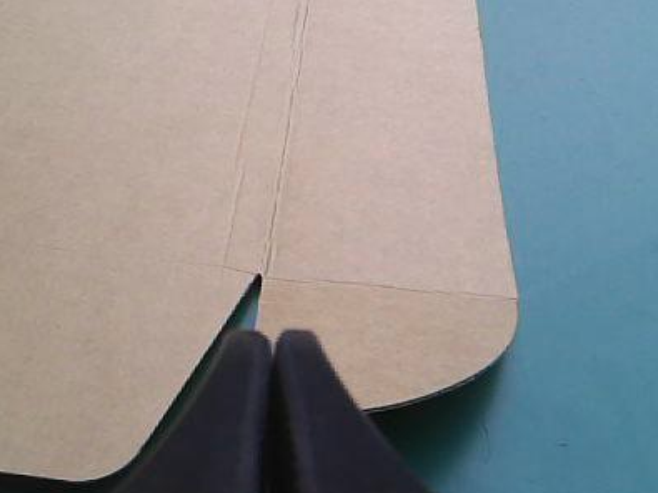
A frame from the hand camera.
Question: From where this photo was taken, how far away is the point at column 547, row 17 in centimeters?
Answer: 47.8

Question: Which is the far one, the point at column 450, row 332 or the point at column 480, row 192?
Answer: point at column 480, row 192

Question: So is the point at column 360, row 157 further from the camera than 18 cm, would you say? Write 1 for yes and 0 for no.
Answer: 1

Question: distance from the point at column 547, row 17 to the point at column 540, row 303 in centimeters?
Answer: 21.5

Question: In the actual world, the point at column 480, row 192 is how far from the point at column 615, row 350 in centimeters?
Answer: 8.0

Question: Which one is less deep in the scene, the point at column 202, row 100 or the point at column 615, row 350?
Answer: point at column 615, row 350

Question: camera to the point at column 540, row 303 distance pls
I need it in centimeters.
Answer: 33.4

